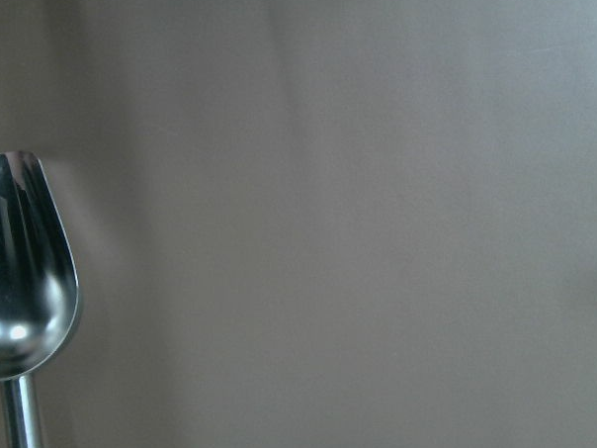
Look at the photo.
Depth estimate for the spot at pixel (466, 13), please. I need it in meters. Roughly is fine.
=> roughly 0.34 m
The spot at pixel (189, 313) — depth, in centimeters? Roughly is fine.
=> roughly 33 cm
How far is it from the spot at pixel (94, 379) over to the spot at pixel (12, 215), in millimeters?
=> roughly 128 mm
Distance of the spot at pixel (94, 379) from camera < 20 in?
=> yes
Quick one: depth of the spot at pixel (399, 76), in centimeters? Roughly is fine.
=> roughly 34 cm
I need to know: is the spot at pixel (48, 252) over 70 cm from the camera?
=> no
